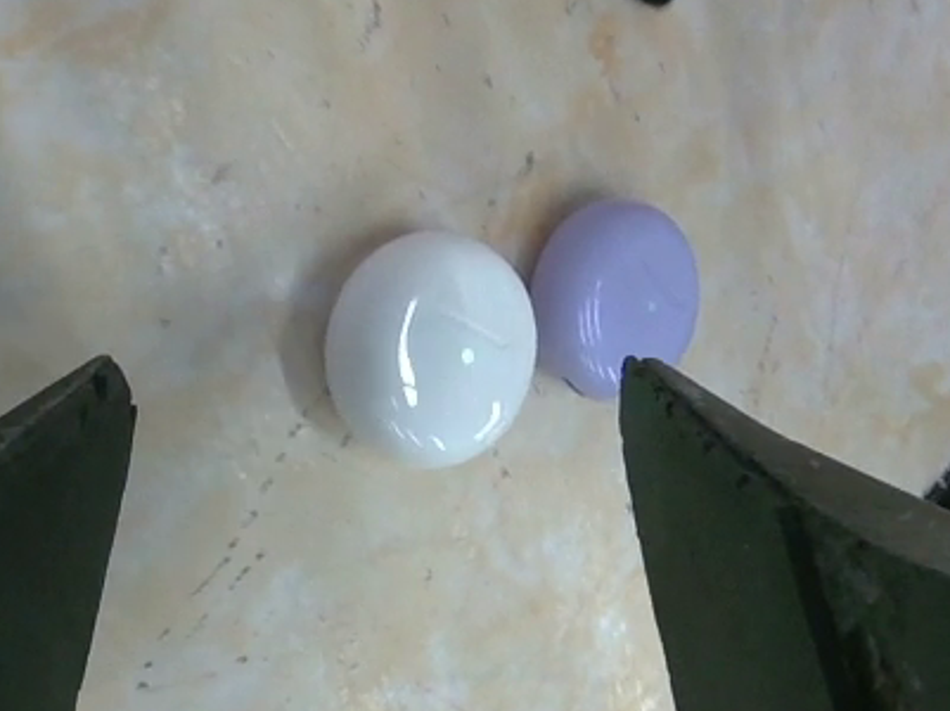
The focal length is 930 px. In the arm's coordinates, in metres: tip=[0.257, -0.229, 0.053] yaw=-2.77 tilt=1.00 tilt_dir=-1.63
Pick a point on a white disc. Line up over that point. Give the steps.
White disc: pixel (429, 347)
Going straight down, the gripper lands at: (261, 360)
Offset right in the picture: about 0.027 m
Offset up in the picture: about 0.002 m
Picture right, in the arm's axes = (cos(yaw), sin(yaw)) = (cos(-2.77), sin(-2.77)) = (-0.932, -0.363)
Picture up, in the arm's axes = (-sin(yaw), cos(yaw)) = (0.363, -0.932)
Move = offset right * picture right + offset up * picture up = 0.027 * (-0.932, -0.363) + 0.002 * (0.363, -0.932) = (-0.024, -0.012) m
New position = tip + move = (0.257, -0.229) + (-0.024, -0.012) = (0.233, -0.241) m
Length of the move = sqrt((-0.024)^2 + (-0.012)^2) = 0.027 m
Lined up before moving (within 0.02 m)? 0.027 >= 0.02, so no
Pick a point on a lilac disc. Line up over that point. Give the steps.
Lilac disc: pixel (619, 295)
Going straight down, the gripper lands at: (261, 360)
Offset right in the picture: about 0.084 m
Offset up in the picture: about 0.011 m
Picture right, in the arm's axes = (cos(yaw), sin(yaw)) = (cos(-2.77), sin(-2.77)) = (-0.932, -0.363)
Picture up, in the arm's axes = (-sin(yaw), cos(yaw)) = (0.363, -0.932)
Move = offset right * picture right + offset up * picture up = 0.084 * (-0.932, -0.363) + 0.011 * (0.363, -0.932) = (-0.074, -0.041) m
New position = tip + move = (0.257, -0.229) + (-0.074, -0.041) = (0.183, -0.270) m
Length of the move = sqrt((-0.074)^2 + (-0.041)^2) = 0.085 m
Lined up before moving (within 0.02 m)? 0.085 >= 0.02, so no
